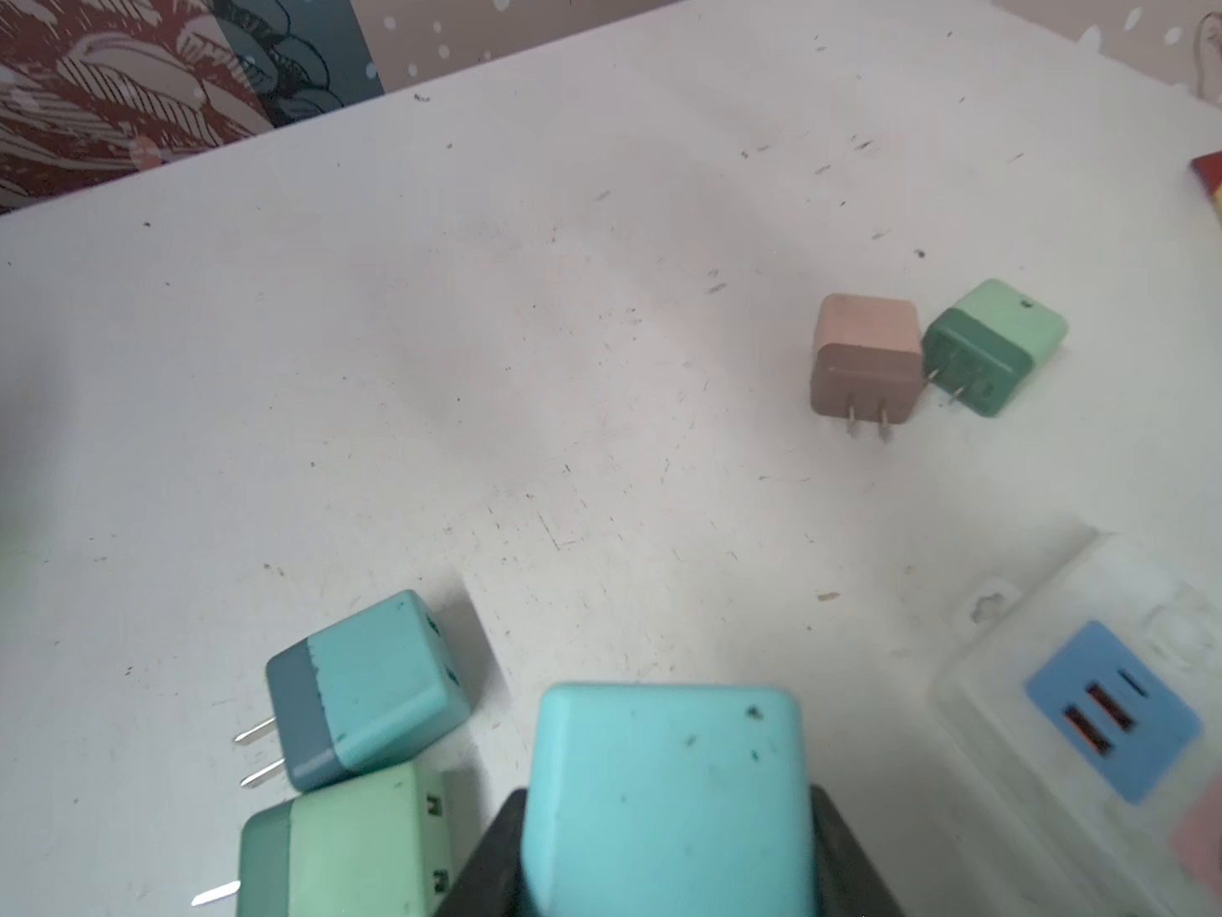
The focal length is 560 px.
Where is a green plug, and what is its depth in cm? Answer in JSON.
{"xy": [990, 340], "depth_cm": 22.6}
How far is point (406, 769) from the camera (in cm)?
15.3
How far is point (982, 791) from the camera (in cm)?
17.1
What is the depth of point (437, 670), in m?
0.166
